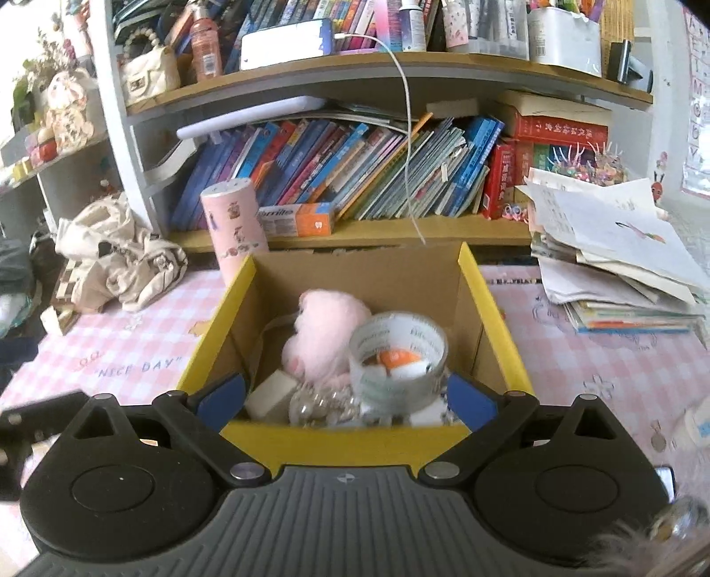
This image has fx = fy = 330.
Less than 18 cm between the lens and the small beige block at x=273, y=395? Nope
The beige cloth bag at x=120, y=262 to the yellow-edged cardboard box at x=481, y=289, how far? Around 57.5 cm, point to point.
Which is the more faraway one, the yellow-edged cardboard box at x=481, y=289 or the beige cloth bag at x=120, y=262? The beige cloth bag, it's more distant.
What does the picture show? A black gripper is in front of an open cardboard box of small items on a desk with a pink checked cover, with shelves of books behind it.
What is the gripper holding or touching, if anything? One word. Box
